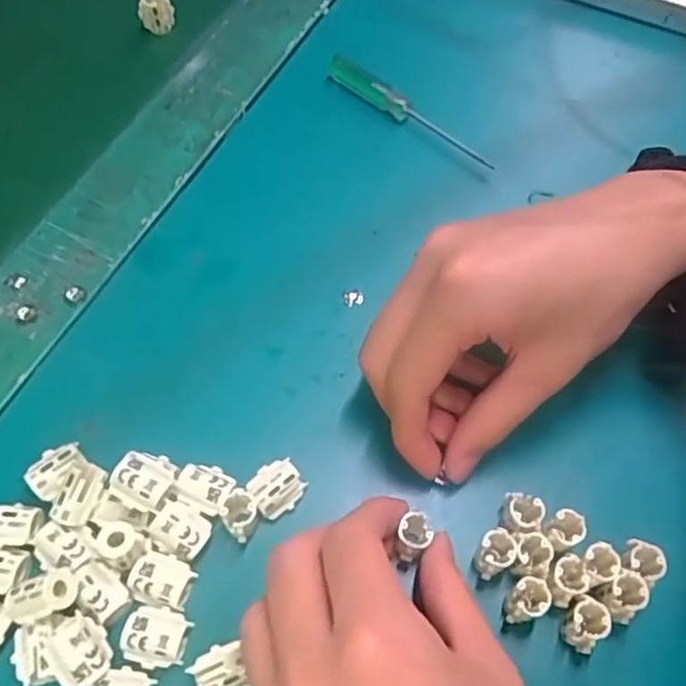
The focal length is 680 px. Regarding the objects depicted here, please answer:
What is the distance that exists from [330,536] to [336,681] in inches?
2.23

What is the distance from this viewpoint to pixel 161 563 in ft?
0.878

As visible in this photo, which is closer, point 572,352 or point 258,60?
point 572,352

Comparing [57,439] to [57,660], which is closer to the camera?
[57,660]

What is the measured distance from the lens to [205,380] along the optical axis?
31.8cm

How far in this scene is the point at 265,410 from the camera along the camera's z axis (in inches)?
12.50

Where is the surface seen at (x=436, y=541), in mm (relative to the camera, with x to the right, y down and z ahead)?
(38, 79, 270)

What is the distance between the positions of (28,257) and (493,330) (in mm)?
230

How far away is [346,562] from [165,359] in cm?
13.9

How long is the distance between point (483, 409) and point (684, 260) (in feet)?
0.342

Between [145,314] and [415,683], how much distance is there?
0.209 m

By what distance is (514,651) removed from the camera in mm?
269

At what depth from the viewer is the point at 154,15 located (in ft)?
1.387

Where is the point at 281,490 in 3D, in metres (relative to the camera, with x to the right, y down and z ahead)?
(-0.025, 0.061, 0.283)

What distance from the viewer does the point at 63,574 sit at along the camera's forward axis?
0.855 ft

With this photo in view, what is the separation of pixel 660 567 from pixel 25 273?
1.030 feet

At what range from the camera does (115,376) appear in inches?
12.33

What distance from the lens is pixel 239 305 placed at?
0.340 m

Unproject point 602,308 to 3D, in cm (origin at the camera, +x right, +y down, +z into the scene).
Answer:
(10.2, -1.3, 25.9)

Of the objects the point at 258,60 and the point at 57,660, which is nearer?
the point at 57,660

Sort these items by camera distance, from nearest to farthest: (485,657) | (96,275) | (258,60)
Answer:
(485,657) → (96,275) → (258,60)

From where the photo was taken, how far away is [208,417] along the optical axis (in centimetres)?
31.5

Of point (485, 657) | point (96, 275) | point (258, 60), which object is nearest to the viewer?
point (485, 657)
